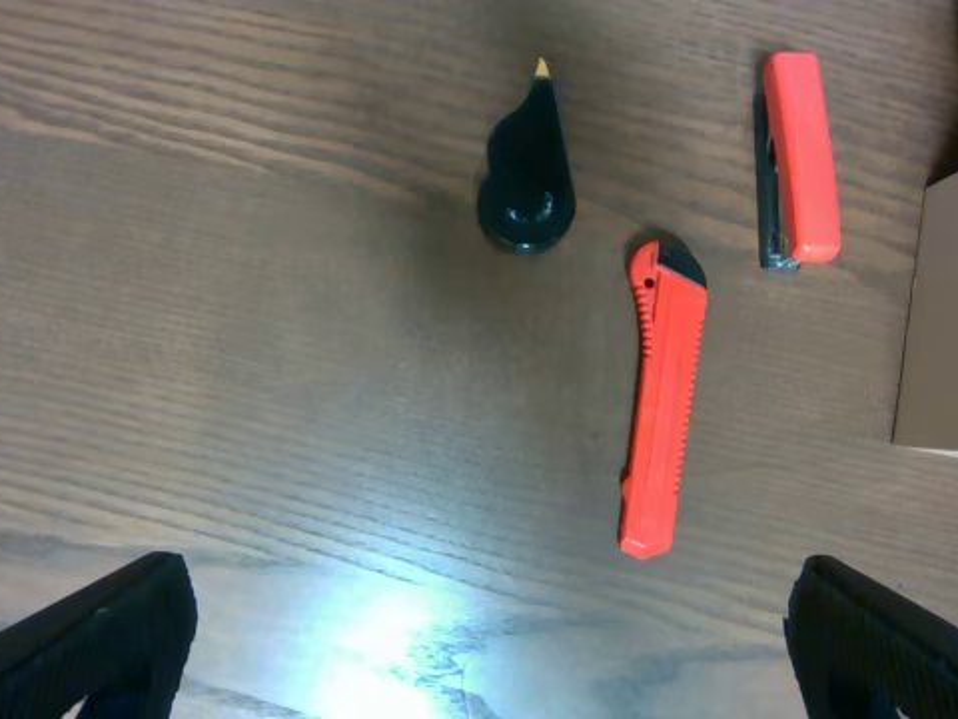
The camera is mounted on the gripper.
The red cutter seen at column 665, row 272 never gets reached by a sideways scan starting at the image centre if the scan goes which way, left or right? left
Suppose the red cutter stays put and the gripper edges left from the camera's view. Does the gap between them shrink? no
